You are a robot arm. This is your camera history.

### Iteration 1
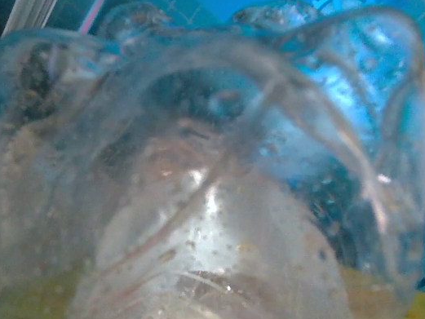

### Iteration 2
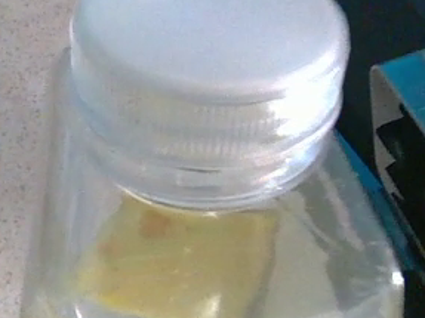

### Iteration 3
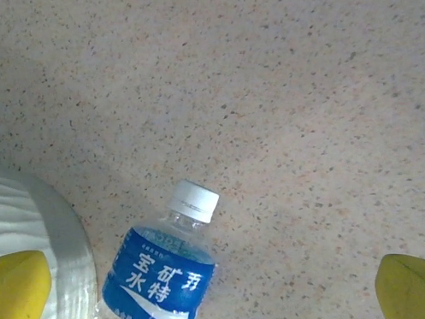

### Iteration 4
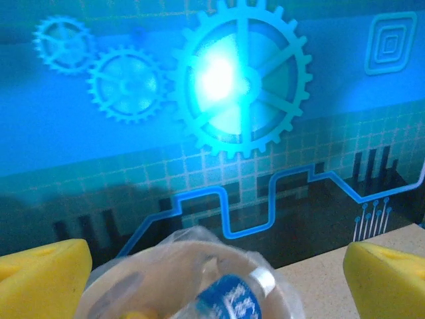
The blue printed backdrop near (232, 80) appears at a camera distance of 46.8 cm.
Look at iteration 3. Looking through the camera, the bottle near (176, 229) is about 21.4 cm away.
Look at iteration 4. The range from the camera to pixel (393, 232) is 77.5 cm.
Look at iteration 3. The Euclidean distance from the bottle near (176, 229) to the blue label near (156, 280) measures 3.4 cm.
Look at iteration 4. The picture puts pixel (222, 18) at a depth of 42.4 cm.
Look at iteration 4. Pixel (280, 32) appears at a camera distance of 46.1 cm.
